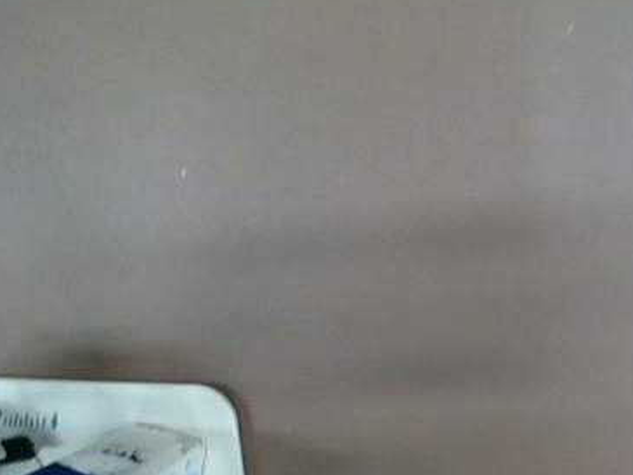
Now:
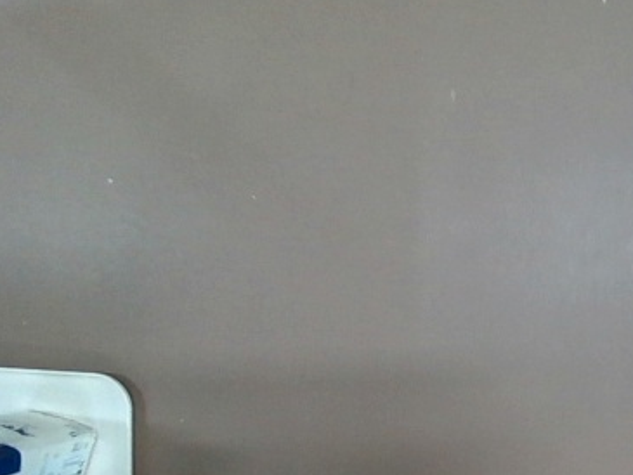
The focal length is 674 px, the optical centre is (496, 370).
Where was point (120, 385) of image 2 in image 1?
[222, 395]
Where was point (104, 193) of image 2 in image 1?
[178, 187]
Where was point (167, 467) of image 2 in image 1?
[280, 474]
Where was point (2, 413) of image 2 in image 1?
[112, 429]
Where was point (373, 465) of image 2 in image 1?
[496, 468]
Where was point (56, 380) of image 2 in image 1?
[158, 392]
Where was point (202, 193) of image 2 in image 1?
[280, 177]
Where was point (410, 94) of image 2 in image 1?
[511, 31]
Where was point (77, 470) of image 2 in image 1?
out of view
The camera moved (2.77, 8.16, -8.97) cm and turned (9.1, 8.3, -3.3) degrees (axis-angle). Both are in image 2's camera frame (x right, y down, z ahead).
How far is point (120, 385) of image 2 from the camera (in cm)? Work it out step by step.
Same point in image 1: (222, 395)
Lens distortion: small
Without the rotation = (222, 395) rotated by (-9.1, -8.3, 3.3) degrees = (89, 489)
Disparity in y = 489 − 385 = 104 px
Pixels from centre = 489 − 370 = 119 px
Depth = (focal length × move down − pixels from centre × move ahead) ÷ disparity = (674 × 8.16 − 119 × (-8.97)) ÷ 104 = (5499.84 − (-1067.43)) ÷ 104 = 6567.27 ÷ 104 = 63.1 cm
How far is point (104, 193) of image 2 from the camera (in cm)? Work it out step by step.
Same point in image 1: (178, 187)
Lens distortion: small
Without the rotation = (178, 187) rotated by (-9.1, -8.3, 3.3) degrees = (71, 267)
Disparity in y = 267 − 193 = 74 px
Pixels from centre = 267 − 370 = -103 px
Depth = (focal length × move down − pixels from centre × move ahead) ÷ disparity = (674 × 8.16 − (-103) × (-8.97)) ÷ 74 = (5499.84 − 923.91) ÷ 74 = 4575.93 ÷ 74 = 61.8 cm
